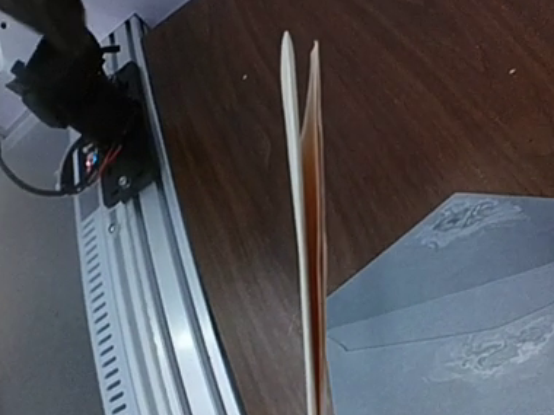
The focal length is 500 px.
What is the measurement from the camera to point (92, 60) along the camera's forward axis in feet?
1.422

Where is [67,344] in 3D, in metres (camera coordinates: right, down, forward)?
(-0.201, 0.127, 0.431)

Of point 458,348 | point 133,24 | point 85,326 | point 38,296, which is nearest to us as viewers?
point 458,348

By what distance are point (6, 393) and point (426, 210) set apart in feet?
1.505

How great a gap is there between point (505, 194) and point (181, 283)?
25.5 cm

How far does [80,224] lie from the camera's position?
0.493m

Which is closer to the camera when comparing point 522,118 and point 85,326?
point 522,118

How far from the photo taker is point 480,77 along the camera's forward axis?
13.39 inches

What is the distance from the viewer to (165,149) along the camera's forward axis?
479mm

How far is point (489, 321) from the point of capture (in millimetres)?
267

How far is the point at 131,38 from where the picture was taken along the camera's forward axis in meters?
0.620

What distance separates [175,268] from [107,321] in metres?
0.085

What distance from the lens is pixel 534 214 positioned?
0.277 meters

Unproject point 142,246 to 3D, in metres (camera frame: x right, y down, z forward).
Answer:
(-0.122, 0.034, 0.435)

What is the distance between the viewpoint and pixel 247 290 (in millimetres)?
361

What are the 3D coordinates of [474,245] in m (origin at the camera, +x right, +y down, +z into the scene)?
(0.121, 0.022, 0.287)

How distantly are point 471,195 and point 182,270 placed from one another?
0.233 meters

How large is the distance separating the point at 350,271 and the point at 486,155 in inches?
4.81

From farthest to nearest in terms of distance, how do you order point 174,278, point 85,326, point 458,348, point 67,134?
1. point 67,134
2. point 85,326
3. point 174,278
4. point 458,348

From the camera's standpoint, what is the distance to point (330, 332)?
1.031 ft

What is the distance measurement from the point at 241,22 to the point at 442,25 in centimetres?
22.5

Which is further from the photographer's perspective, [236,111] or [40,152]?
[40,152]

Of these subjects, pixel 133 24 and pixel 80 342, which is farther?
pixel 133 24
